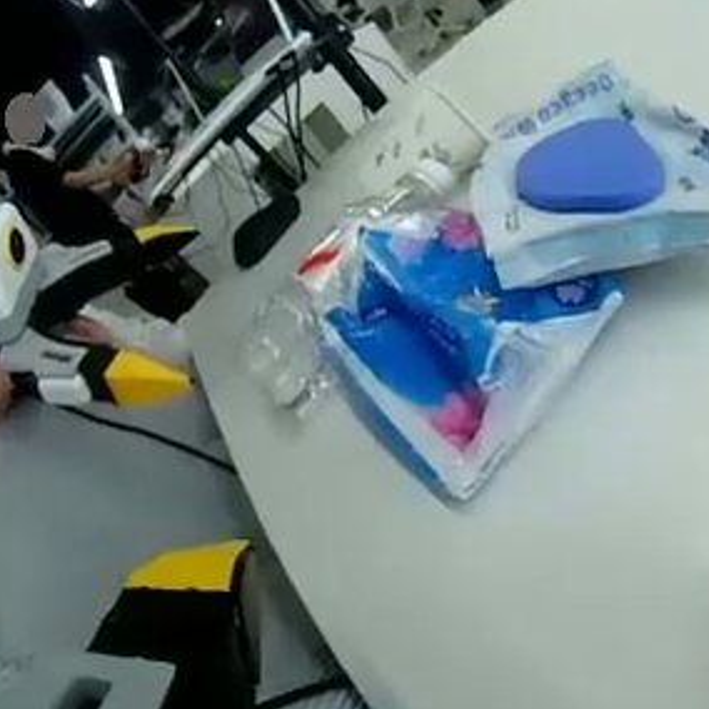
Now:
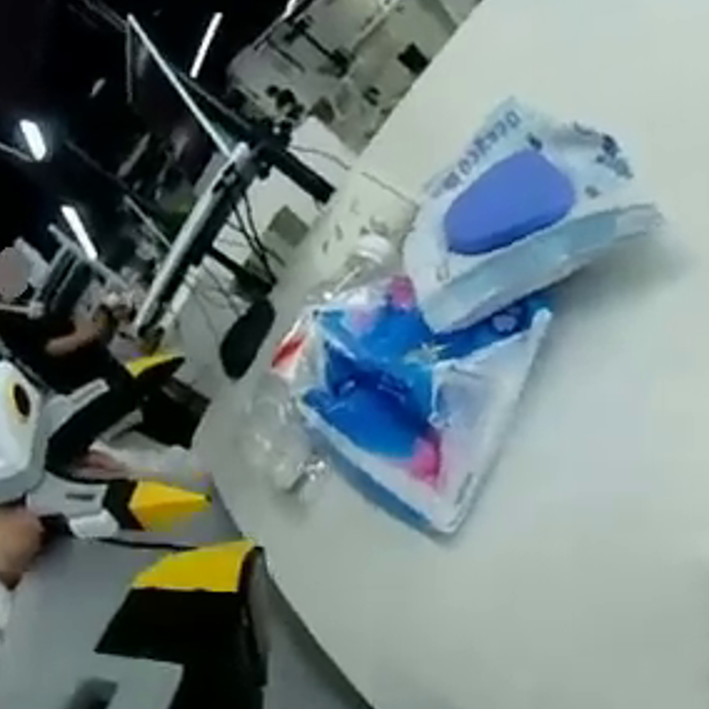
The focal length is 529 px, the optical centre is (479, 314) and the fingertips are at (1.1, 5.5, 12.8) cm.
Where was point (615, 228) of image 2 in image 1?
out of view
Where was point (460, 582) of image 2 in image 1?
[468, 552]
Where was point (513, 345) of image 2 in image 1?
[583, 322]
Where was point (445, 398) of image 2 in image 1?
[501, 361]
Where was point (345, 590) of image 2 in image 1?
[332, 528]
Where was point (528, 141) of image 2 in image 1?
[619, 109]
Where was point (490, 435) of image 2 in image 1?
[532, 407]
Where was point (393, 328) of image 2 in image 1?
[442, 265]
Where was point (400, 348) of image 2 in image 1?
[451, 290]
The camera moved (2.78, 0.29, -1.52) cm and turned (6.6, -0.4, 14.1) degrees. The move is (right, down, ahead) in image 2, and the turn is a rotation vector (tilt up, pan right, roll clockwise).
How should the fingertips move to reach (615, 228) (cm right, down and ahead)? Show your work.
In image 1: out of view, so can't triangulate
Depth ≈ 19.9 cm
Right of the camera ≈ 5.3 cm
Down from the camera ≈ -3.3 cm
Offset = (right, down, depth) − fingertips = (5.3, -3.3, 19.9) − (1.1, 5.5, 12.8) = (4.2, -8.8, 7.1) cm
Between the fingers? no
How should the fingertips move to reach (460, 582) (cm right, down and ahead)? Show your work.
In image 1: (468, 552)
Lens distortion: too large to triangulate
Depth ≈ 18.5 cm
Right of the camera ≈ -0.7 cm
Down from the camera ≈ 10.4 cm
Offset = (right, down, depth) − fingertips = (-0.7, 10.4, 18.5) − (1.1, 5.5, 12.8) = (-1.8, 4.9, 5.7) cm
Between the fingers? no
